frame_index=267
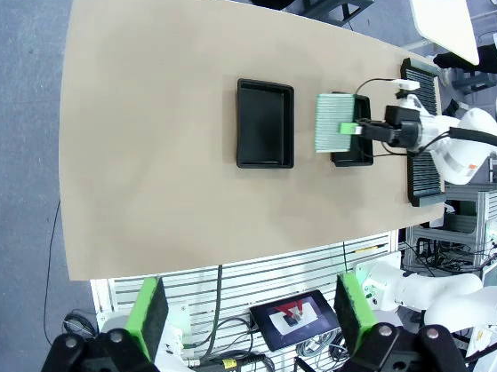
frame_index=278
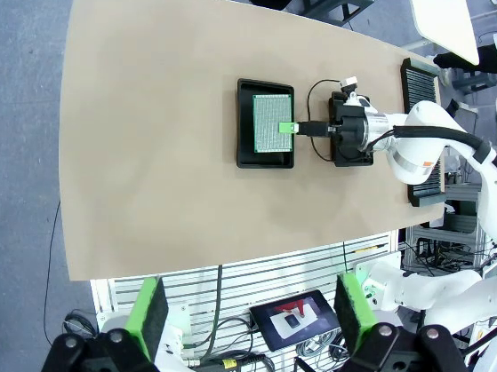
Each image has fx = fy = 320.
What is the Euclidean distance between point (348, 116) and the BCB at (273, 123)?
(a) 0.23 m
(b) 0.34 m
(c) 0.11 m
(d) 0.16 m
d
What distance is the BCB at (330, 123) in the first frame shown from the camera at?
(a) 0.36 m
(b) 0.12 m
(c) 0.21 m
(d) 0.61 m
d
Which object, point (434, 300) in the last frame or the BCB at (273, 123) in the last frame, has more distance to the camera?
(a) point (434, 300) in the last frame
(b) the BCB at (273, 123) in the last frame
a
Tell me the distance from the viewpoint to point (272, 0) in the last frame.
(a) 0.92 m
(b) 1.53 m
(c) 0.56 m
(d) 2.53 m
b
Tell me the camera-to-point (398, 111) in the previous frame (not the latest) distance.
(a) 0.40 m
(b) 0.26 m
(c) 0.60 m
c
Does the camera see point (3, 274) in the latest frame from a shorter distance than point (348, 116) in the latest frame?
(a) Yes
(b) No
b
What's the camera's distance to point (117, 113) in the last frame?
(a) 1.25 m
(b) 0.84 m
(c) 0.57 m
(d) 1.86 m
c
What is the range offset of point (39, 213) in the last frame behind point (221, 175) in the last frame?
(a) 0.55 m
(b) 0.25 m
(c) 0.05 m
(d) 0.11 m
a
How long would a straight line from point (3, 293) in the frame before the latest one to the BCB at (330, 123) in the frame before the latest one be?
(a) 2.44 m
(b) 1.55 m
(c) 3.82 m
b
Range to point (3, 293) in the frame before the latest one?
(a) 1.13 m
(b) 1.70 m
a
